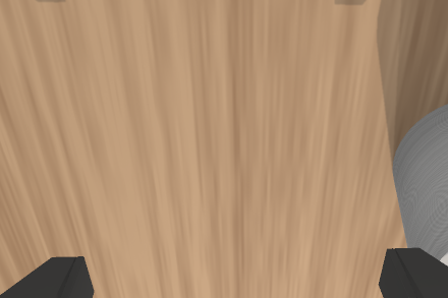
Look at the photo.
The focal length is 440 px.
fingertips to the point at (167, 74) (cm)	8.9
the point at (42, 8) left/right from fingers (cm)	left 7.1
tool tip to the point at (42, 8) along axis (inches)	3.2
